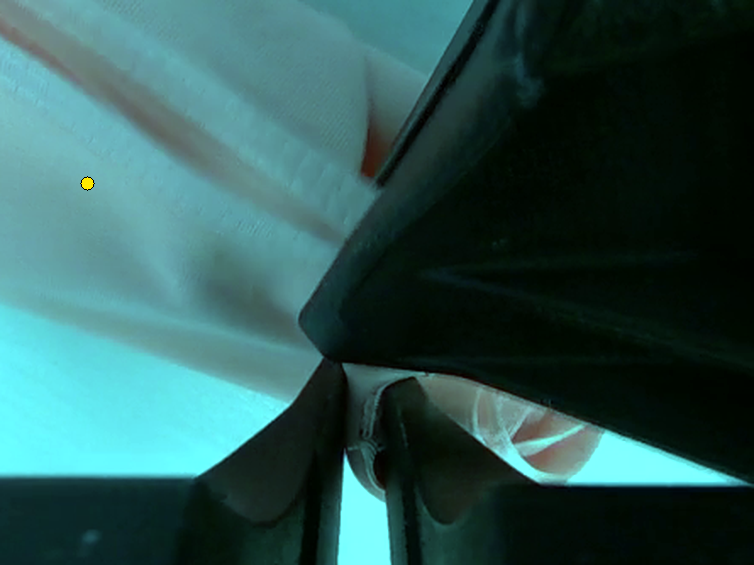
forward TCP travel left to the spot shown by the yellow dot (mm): 20
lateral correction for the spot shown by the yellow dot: left
